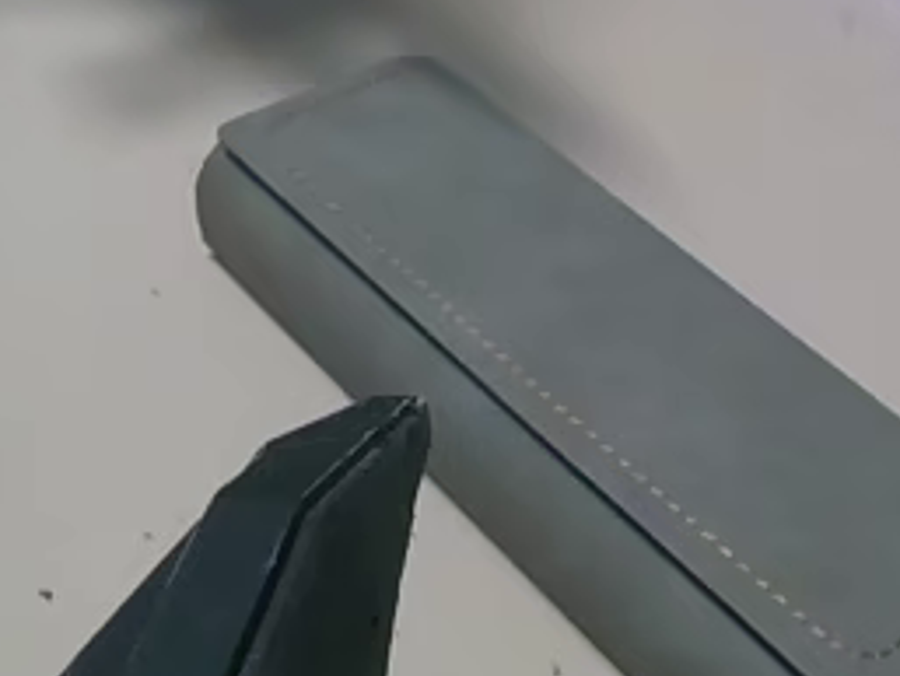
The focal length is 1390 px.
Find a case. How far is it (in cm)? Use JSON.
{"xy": [621, 422], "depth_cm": 20.3}
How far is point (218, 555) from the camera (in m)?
0.092
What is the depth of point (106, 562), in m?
0.201
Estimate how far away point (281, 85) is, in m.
0.293
